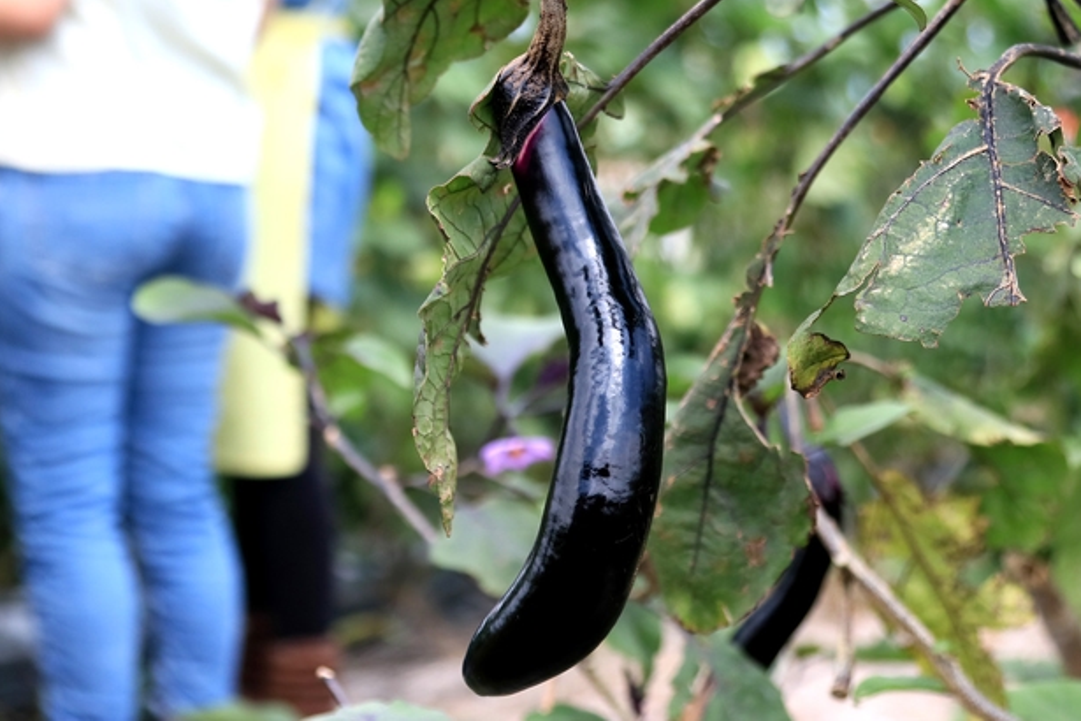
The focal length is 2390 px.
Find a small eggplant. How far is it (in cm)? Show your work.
Pixel: (594, 421)
Opposite edges: (568, 115), (573, 663)
Size in the image = sqrt((573 - 568)**2 + (663 - 115)**2) = 548 px
Actual size ~ 17.8 cm
Depth = focal length * actual size / size in the image = 2390 * 17.8 / 548 = 77.6 cm
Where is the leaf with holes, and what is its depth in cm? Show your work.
Pixel: (461, 305)
Opposite edges: (443, 526), (486, 160)
Size in the image = sqrt((486 - 443)**2 + (526 - 160)**2) = 369 px
Actual size ~ 12.9 cm
Depth = focal length * actual size / size in the image = 2390 * 12.9 / 369 = 83.6 cm
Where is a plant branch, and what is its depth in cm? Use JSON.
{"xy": [885, 83], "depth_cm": 93.4}
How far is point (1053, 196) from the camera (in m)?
0.830
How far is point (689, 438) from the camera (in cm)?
98.1
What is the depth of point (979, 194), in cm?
83.4
